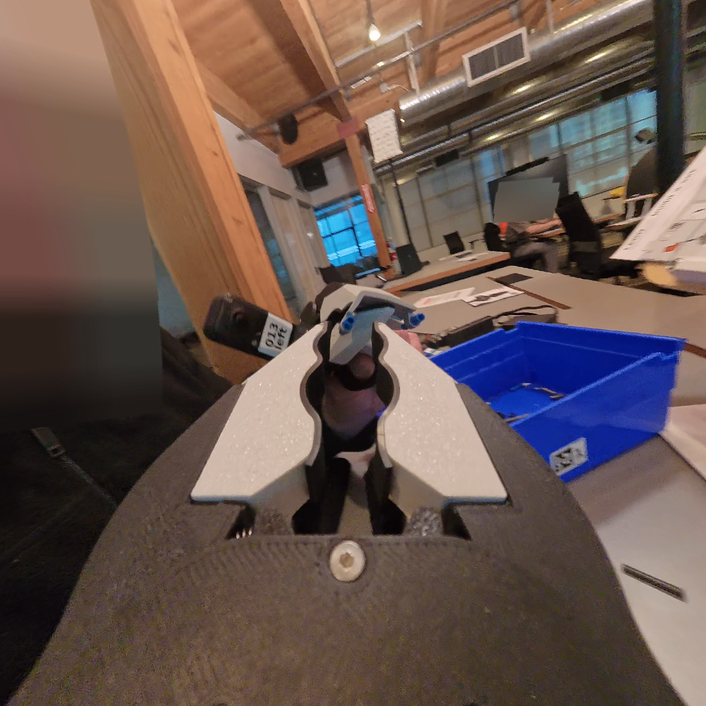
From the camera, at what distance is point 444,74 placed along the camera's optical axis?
3602 mm

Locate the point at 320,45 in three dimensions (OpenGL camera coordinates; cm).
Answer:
(-30.7, 288.5, -284.3)

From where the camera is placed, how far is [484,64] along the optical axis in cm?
345.5

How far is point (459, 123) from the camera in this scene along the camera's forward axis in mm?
4900

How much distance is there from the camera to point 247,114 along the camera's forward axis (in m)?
3.678

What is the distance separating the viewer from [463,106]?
183.55 inches

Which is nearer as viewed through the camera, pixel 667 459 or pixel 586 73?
pixel 667 459

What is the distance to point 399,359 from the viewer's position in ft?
0.348

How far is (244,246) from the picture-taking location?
69.6 centimetres

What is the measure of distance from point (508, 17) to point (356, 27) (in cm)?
188.3

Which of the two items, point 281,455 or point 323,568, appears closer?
point 323,568

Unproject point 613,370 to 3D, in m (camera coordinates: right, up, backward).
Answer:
(0.311, -0.021, -0.361)

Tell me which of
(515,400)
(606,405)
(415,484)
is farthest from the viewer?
(515,400)

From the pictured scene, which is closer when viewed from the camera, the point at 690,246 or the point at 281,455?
the point at 281,455

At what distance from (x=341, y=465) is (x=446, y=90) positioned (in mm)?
4749

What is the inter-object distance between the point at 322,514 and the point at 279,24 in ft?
13.526

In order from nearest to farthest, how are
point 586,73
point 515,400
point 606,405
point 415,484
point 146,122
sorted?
1. point 415,484
2. point 606,405
3. point 515,400
4. point 146,122
5. point 586,73

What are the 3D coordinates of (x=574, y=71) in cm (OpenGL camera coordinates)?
(315.0, 399.3, -432.2)

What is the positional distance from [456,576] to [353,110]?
17.716ft

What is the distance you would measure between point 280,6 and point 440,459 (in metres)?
4.044

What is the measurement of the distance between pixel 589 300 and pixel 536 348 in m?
0.506

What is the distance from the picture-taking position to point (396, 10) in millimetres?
3145

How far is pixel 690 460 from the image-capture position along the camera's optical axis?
0.284 m
